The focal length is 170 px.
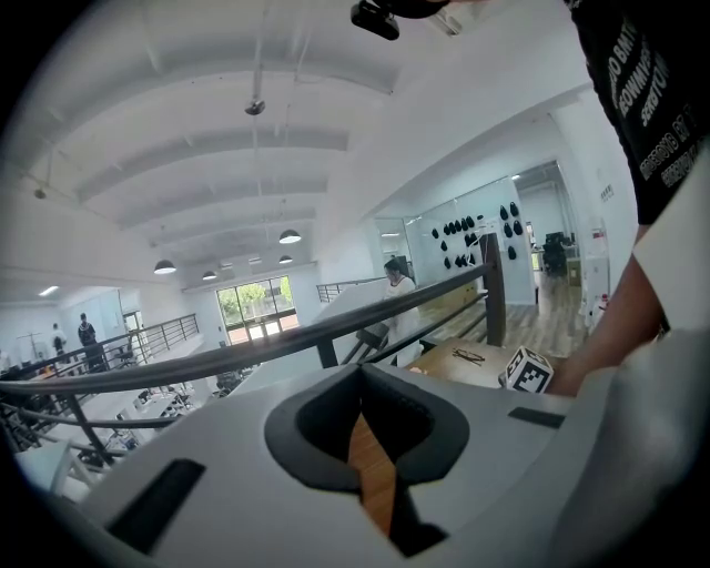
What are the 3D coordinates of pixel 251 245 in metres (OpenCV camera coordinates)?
(-3.842, -1.342, 5.448)

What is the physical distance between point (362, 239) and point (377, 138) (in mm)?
1998

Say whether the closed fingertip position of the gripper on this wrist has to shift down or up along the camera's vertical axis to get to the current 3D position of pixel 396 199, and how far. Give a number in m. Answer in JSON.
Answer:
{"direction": "up", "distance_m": 1.440}

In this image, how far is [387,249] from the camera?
163.81 inches

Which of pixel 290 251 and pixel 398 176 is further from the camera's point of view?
pixel 290 251

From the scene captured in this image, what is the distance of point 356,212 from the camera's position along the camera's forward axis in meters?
3.266

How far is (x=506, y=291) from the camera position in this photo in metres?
2.658

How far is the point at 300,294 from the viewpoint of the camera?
6.327 m

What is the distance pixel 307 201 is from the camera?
15.393ft

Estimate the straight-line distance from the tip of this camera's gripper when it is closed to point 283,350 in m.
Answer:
0.520

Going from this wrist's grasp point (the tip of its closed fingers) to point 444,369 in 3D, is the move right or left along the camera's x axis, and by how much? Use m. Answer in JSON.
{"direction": "right", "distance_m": 0.332}

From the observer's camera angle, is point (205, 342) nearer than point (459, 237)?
No

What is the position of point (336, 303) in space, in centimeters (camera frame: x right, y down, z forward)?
(-26.7, 27.6, 218.5)

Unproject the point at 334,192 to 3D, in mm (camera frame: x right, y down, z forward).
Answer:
(-557, -2237, 3847)

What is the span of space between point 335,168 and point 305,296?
4.646m

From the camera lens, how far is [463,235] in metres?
3.227

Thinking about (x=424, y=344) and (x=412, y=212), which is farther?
(x=412, y=212)

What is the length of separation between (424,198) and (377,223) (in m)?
1.250

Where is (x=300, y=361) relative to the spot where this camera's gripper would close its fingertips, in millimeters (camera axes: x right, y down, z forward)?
(-718, 930, 1815)

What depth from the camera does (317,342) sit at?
1.909 feet

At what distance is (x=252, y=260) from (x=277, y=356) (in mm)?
6173

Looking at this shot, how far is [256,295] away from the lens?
5810mm

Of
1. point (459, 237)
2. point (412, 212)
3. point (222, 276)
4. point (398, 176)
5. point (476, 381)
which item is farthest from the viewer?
point (222, 276)

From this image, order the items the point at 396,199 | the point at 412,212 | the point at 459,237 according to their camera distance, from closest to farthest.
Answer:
the point at 396,199, the point at 459,237, the point at 412,212

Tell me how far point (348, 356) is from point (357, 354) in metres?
0.161

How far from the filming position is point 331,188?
12.876ft

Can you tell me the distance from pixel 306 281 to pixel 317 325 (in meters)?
6.113
